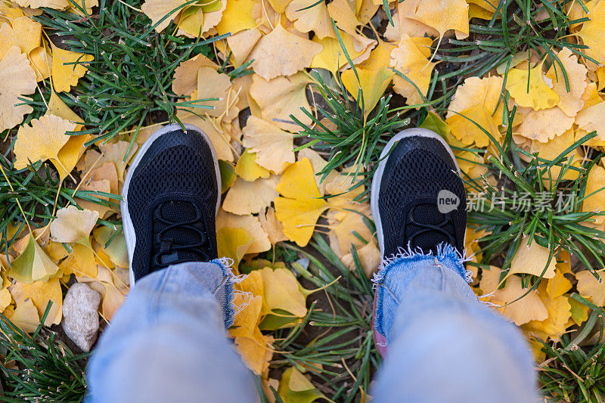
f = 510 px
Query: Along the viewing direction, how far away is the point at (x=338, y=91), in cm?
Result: 60.1 centimetres
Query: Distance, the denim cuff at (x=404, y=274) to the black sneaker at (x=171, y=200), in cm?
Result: 27.7 centimetres
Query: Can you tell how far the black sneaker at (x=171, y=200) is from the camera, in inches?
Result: 23.4 inches
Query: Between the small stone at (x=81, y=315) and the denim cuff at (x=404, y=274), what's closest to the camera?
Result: the denim cuff
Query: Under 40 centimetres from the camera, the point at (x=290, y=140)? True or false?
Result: false
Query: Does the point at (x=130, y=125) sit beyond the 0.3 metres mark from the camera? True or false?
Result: true
